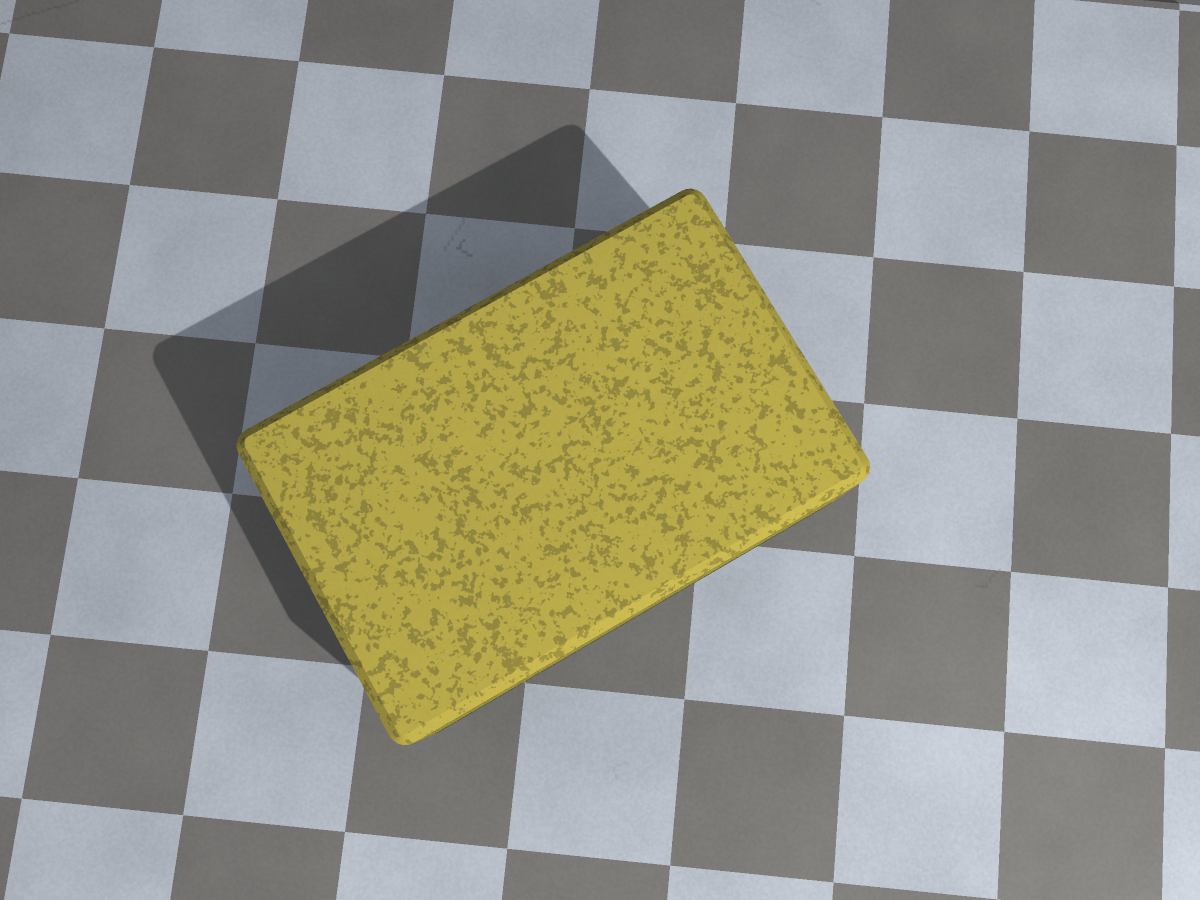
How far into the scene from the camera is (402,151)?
0.936 ft

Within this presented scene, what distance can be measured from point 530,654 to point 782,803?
2.79 inches

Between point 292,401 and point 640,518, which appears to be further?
point 292,401

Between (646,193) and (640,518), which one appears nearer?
(640,518)

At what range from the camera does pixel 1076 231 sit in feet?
0.93

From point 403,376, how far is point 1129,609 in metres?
0.16

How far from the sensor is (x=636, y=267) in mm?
241

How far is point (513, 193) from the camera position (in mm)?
284

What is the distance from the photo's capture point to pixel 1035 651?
0.27 meters

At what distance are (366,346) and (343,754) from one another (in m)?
0.09

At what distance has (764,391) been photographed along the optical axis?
237 millimetres

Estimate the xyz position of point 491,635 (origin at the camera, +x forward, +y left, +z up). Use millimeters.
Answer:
(229, 20, -34)

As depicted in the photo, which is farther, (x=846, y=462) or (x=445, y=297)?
(x=445, y=297)

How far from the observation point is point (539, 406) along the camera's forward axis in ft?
0.78

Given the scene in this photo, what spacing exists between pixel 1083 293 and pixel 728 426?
0.10 meters

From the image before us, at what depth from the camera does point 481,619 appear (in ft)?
0.75

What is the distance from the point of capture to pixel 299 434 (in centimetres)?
23.5

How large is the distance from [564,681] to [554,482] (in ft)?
0.17

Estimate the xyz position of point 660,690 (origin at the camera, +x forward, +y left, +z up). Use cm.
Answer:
(26.4, -1.3, -5.1)

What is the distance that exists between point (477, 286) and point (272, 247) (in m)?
0.05

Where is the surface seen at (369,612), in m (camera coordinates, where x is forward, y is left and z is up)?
(0.229, 0.043, -0.030)
